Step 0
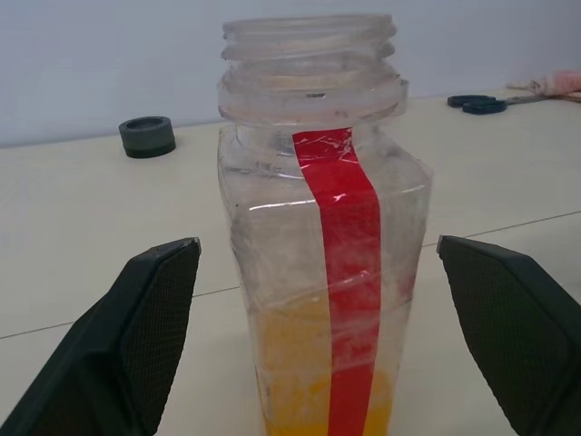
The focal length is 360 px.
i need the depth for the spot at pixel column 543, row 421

6 centimeters

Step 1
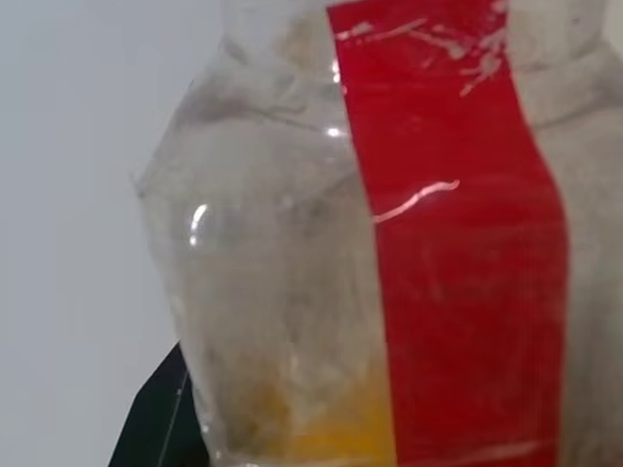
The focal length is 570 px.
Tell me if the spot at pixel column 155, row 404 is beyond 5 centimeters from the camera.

yep

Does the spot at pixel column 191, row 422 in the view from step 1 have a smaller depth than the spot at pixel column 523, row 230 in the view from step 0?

yep

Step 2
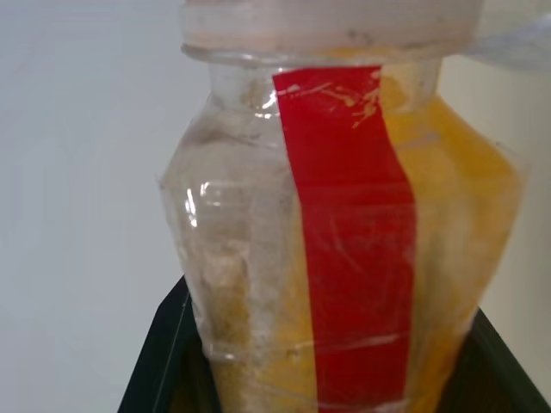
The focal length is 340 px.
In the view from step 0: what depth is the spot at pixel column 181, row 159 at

42 centimeters

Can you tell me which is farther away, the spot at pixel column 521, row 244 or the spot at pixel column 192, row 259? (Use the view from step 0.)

the spot at pixel column 521, row 244

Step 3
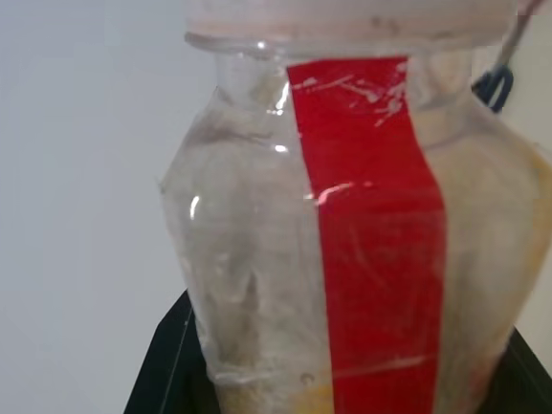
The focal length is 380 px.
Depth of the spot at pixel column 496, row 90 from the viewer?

42 centimeters

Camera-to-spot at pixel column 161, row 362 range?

6 centimeters

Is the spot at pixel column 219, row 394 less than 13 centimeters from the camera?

yep

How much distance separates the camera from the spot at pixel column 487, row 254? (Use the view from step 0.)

8 centimeters

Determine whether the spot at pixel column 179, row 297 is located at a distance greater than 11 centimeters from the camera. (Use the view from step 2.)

nope

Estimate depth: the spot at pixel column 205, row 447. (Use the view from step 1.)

7 centimeters

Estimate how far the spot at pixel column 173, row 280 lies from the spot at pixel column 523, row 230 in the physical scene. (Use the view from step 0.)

27 centimeters

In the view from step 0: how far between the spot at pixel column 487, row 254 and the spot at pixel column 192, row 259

7 centimeters

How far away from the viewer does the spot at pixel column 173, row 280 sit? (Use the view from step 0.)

8 centimeters

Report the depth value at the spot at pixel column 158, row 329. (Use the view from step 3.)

7 centimeters

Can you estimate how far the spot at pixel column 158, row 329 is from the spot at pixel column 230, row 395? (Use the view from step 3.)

2 centimeters

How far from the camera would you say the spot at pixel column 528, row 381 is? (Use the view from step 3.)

6 centimeters

